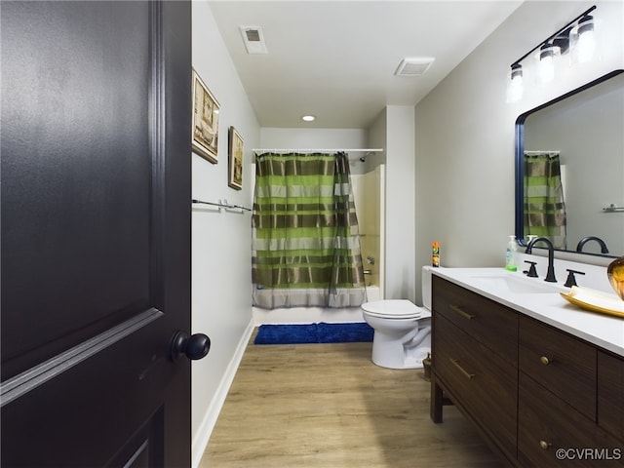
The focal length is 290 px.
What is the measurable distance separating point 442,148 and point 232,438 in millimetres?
2460

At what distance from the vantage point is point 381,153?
305cm

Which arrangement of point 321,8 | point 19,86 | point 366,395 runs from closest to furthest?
point 19,86, point 321,8, point 366,395

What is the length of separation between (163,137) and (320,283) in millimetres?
2731

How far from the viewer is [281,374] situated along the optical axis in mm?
2146

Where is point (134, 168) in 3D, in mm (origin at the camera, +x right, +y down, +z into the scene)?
(-293, -109, 479)

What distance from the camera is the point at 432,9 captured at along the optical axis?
1.56 meters

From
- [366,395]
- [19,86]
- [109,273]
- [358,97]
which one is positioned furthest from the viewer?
[358,97]

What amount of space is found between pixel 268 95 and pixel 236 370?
235 centimetres

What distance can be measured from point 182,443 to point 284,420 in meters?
1.18

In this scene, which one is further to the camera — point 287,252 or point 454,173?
point 287,252

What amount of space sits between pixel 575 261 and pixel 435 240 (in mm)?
1244

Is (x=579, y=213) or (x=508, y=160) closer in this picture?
(x=579, y=213)

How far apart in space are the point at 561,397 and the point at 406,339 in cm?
153

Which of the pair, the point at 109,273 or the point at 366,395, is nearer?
the point at 109,273

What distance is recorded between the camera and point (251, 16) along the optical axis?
5.28 feet

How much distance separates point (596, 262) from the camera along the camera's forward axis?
1.19 meters

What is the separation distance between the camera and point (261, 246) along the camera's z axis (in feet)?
10.1

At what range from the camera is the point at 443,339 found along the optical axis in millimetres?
1509

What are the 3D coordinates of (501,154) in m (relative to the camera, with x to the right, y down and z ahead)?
(1.13, -0.47, 1.72)

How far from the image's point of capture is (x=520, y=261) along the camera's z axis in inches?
62.3

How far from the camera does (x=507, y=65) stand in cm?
166

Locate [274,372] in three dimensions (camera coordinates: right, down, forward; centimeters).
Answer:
(-28, 104, 217)
